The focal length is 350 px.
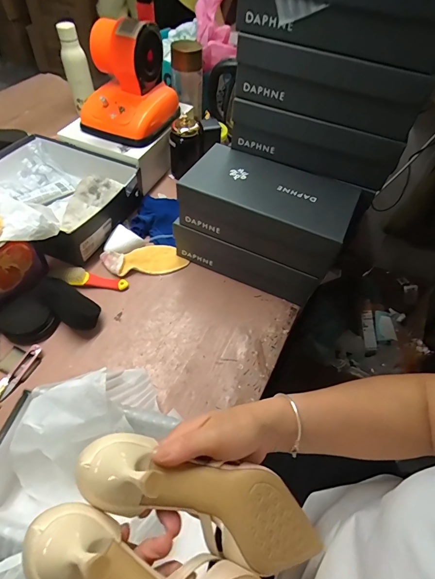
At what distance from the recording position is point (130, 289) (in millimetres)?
699

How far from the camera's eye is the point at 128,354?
2.029 ft

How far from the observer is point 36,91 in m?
1.122

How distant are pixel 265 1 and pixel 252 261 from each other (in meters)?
0.391

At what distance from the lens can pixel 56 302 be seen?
1.971 feet

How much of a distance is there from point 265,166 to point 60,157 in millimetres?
530

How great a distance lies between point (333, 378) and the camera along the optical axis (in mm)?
898

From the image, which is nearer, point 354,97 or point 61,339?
point 354,97

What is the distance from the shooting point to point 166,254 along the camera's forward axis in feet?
2.478

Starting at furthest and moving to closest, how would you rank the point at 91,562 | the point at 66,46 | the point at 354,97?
the point at 66,46, the point at 354,97, the point at 91,562

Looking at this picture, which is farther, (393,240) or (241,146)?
(393,240)

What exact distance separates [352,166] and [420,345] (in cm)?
56.7

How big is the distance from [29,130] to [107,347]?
82.1 cm

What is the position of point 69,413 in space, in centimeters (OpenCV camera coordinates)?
(-17.6, 14.8, 41.1)

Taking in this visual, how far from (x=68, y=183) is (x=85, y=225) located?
0.796 feet

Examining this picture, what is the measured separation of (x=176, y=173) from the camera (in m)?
0.928

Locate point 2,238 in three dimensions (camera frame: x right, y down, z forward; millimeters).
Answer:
(-349, -83, 563)

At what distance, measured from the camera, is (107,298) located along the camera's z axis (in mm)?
675

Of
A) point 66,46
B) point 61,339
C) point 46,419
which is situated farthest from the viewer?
point 66,46

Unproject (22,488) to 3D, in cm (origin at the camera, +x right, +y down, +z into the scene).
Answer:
(-26.4, 27.0, 46.9)

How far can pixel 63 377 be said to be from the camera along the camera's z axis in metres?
0.581

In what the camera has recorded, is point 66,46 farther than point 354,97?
Yes

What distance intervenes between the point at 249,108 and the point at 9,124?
0.850 metres
